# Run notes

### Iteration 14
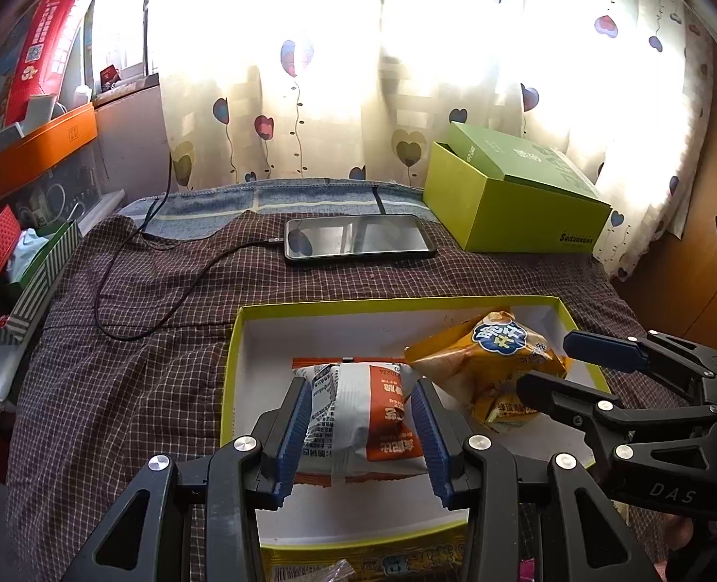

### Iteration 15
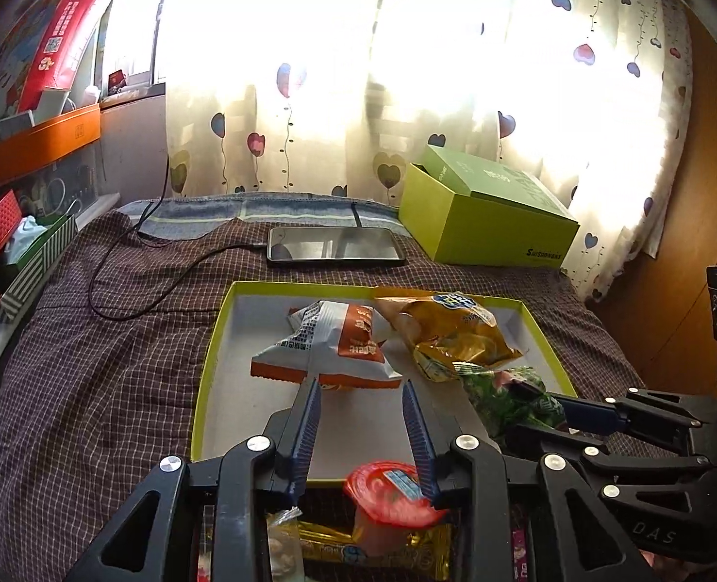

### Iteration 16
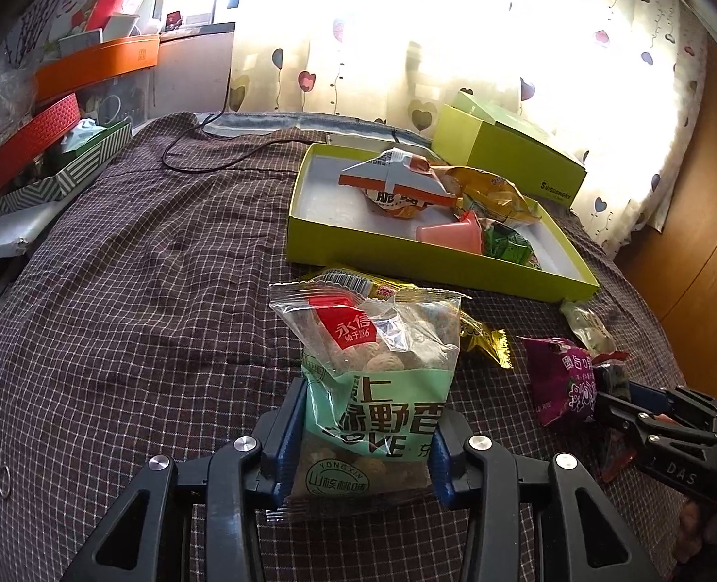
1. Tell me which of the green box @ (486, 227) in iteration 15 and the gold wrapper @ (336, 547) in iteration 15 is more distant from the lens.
The green box
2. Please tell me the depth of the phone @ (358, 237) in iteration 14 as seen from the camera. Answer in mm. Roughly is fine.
Approx. 320 millimetres
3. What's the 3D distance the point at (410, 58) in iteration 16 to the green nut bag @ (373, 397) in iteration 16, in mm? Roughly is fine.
Approx. 686 millimetres
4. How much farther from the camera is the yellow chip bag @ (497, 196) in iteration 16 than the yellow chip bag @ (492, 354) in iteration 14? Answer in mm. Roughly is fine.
91 millimetres
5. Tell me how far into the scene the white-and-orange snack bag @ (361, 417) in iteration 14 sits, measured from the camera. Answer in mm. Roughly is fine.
Approx. 122 millimetres
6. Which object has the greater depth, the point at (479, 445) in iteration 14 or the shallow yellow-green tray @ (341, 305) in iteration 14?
The shallow yellow-green tray @ (341, 305) in iteration 14
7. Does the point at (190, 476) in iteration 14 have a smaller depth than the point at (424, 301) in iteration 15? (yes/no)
Yes
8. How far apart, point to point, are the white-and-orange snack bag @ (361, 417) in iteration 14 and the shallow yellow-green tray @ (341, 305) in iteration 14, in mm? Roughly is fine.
Approx. 99 millimetres
